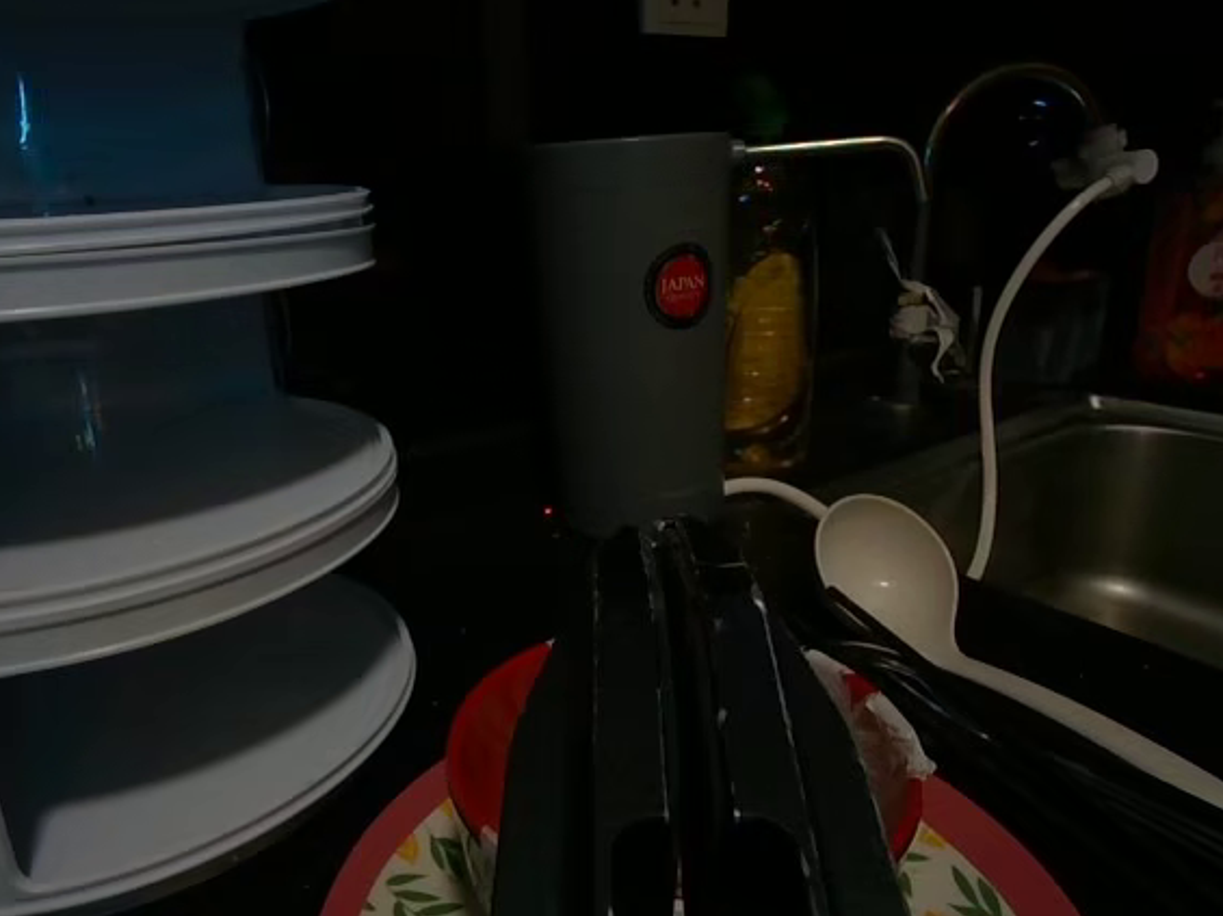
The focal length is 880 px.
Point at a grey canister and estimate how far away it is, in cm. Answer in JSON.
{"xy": [628, 208], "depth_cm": 46.9}
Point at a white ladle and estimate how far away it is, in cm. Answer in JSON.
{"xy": [879, 553], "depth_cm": 43.1}
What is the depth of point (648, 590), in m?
0.09
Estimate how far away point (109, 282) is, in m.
0.23
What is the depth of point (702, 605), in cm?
8.3
